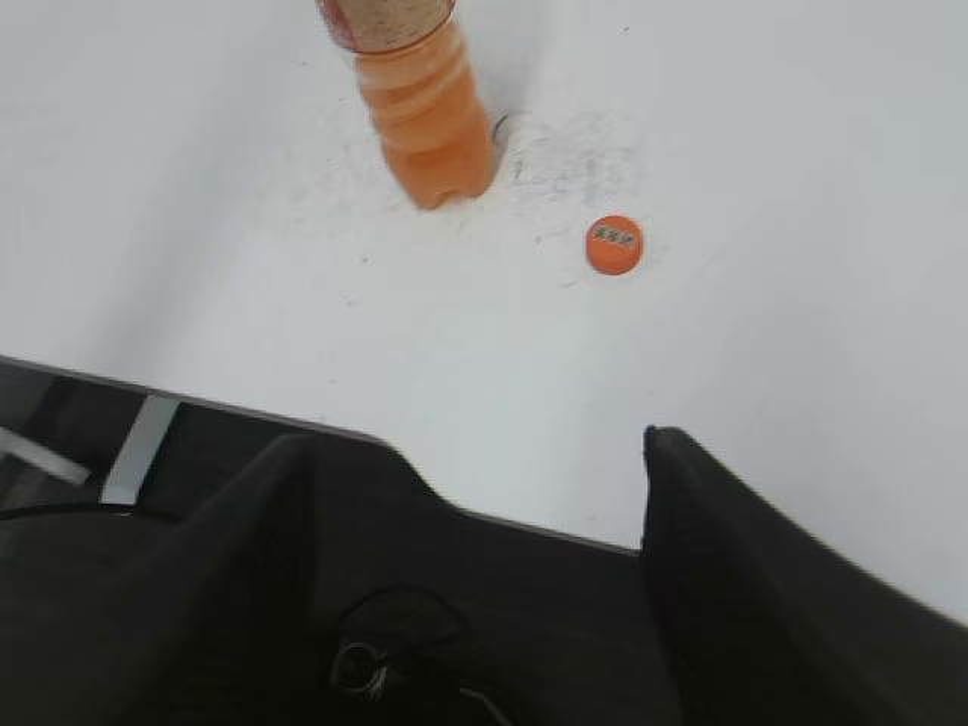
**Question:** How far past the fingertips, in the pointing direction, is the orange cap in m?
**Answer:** 0.253

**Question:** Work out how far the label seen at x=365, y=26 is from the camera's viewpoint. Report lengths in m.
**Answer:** 0.295

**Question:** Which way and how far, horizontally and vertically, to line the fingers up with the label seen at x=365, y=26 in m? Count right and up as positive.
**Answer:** [-0.041, +0.062]

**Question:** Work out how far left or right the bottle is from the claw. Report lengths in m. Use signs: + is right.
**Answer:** -0.025

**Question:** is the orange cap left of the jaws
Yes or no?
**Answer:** no

